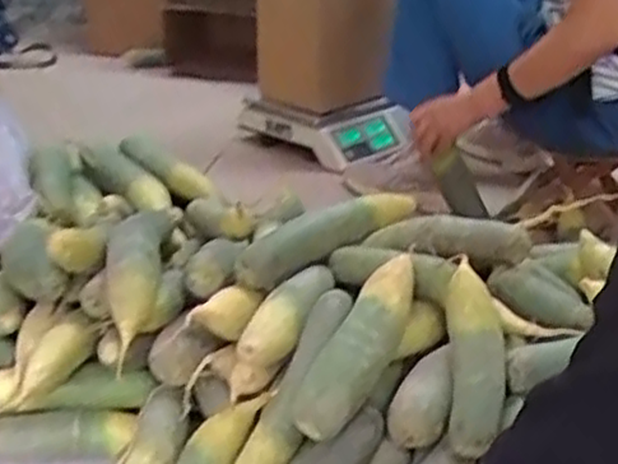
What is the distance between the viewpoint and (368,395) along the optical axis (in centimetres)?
81.9

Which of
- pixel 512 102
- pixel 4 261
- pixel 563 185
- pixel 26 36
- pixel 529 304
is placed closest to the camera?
pixel 529 304

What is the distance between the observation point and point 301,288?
0.92m

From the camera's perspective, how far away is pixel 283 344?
84.5cm

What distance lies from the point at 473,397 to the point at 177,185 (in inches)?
30.21

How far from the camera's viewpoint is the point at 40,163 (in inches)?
50.20

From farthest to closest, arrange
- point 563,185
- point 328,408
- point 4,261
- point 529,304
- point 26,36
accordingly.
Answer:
point 26,36 → point 563,185 → point 4,261 → point 529,304 → point 328,408

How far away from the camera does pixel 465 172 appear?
144.9 centimetres

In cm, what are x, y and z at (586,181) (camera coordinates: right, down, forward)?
(50.6, -9.2, 148.6)

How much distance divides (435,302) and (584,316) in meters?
0.17

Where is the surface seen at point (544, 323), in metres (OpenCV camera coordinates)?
(0.251, 0.097, 0.871)

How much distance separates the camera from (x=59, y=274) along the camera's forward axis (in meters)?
0.96

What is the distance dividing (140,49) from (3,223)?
948 mm

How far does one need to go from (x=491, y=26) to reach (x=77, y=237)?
3.169ft

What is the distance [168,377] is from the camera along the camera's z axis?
36.31 inches

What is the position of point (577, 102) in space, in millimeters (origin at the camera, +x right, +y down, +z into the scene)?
(415, -200, 1259)

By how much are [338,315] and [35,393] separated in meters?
0.34

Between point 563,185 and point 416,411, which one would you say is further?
point 563,185

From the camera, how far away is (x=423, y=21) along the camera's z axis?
1477mm

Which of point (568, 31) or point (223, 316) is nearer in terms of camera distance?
point (223, 316)

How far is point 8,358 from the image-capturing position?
1.00m

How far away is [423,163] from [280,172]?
0.868ft

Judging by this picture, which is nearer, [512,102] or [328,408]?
[328,408]
